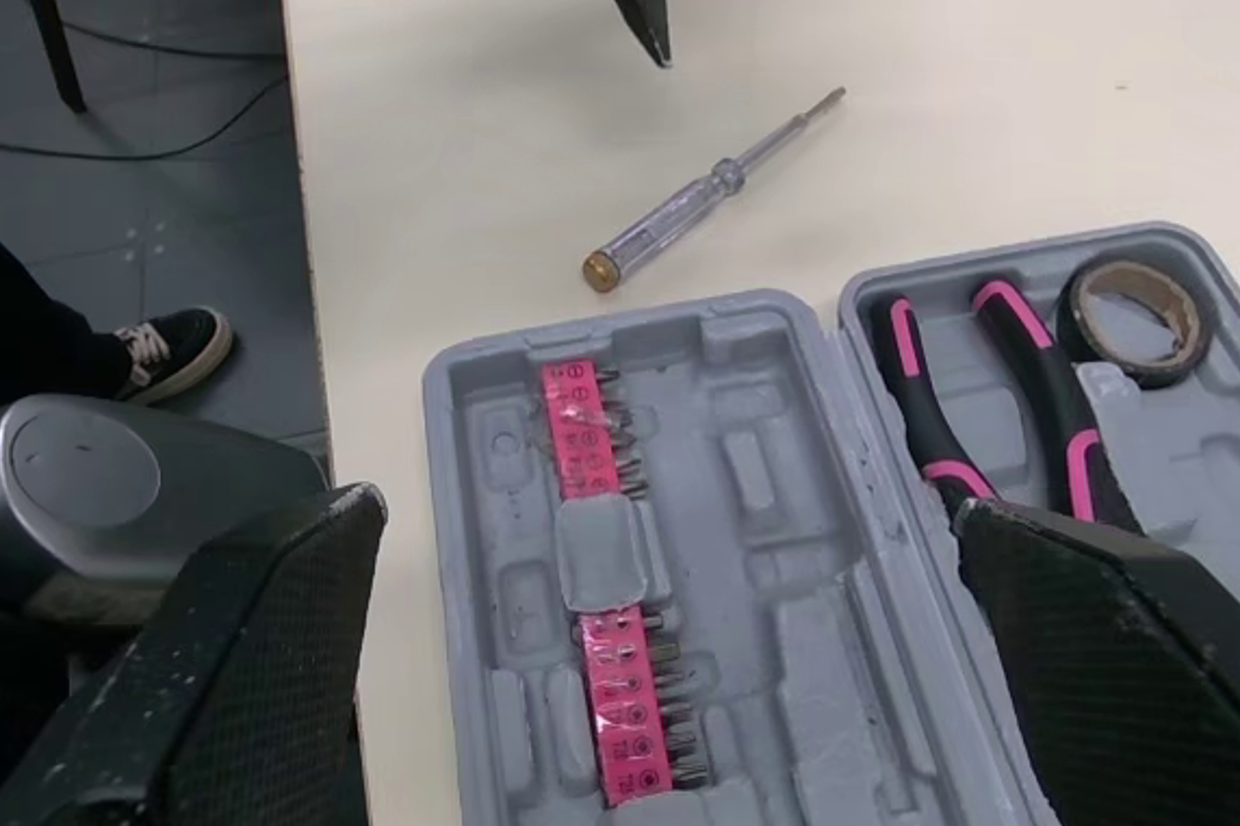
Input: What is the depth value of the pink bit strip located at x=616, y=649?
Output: Around 8.6 in
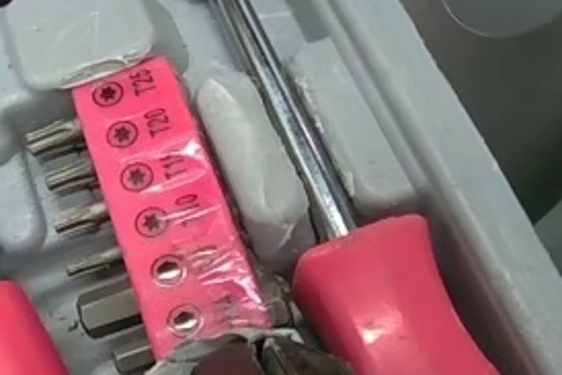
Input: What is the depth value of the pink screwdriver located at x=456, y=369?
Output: Around 3.6 in
